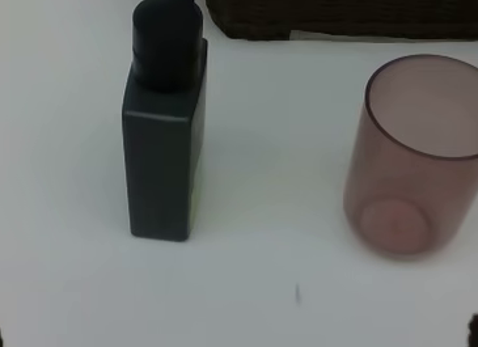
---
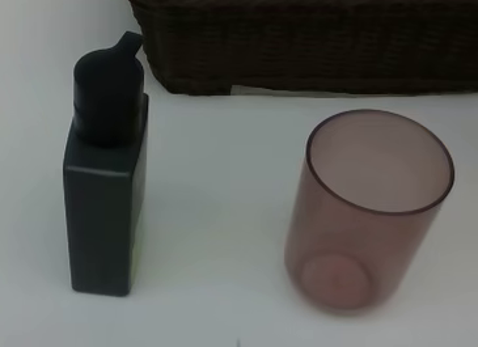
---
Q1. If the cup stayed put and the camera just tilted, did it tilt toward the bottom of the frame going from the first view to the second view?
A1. No.

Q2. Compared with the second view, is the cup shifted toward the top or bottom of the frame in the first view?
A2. Top.

